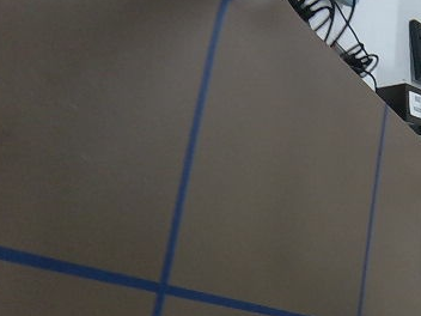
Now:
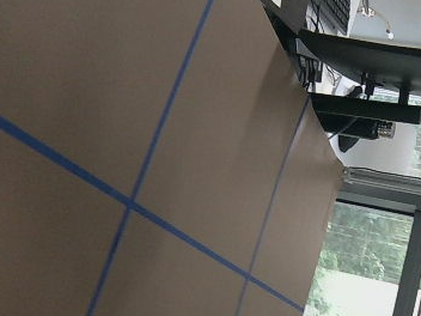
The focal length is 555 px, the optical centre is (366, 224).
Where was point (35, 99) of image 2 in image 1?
[292, 287]
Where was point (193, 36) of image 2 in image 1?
[372, 184]
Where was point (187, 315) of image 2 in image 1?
out of view
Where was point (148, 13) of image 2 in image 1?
[343, 186]
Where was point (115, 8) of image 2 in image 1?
[323, 197]
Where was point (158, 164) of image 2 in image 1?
[369, 292]
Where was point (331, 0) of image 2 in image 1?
out of view
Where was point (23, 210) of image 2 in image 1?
out of view
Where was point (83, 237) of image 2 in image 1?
out of view
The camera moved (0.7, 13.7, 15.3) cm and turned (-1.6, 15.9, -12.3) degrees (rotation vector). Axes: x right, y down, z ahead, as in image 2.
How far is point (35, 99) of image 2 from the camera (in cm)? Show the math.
Match in image 1: (292, 287)
Lens distortion: small
Without the rotation = (292, 287) rotated by (1.6, -15.9, 12.3) degrees = (115, 240)
Parallax in y = 240 - 99 = 141 px
Pixels from centre = 240 - 224 = 16 px
Depth = (focal length × move down - pixels from centre × move ahead) / parallax = (555 × 13.7 - 16 × 15.3) / 141 = (7603.5 - 244.8) / 141 = 7358.7 / 141 = 52.2 cm
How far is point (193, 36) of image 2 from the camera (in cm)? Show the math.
Match in image 1: (372, 184)
Lens distortion: small
Without the rotation = (372, 184) rotated by (1.6, -15.9, 12.3) degrees = (226, 152)
Parallax in y = 152 - 36 = 116 px
Pixels from centre = 152 - 224 = -72 px
Depth = (focal length × move down - pixels from centre × move ahead) / parallax = (555 × 13.7 - (-72) × 15.3) / 116 = (7603.5 - (-1101.6)) / 116 = 8705.1 / 116 = 75.0 cm
